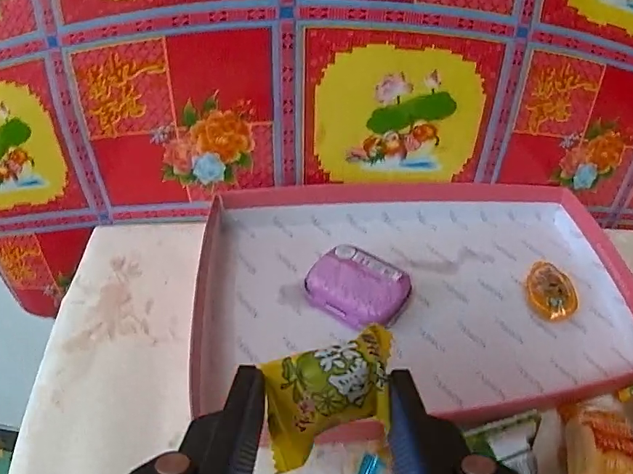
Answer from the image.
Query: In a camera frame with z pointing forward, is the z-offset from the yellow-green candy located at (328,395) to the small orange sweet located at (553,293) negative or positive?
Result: positive
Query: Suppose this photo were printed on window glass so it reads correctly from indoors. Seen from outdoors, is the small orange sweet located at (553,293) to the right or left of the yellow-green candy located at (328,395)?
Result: left
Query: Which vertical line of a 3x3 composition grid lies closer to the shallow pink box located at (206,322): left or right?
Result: left
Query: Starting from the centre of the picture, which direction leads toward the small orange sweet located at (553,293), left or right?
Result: right
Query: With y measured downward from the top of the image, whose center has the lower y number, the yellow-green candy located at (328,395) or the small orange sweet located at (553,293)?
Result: the small orange sweet
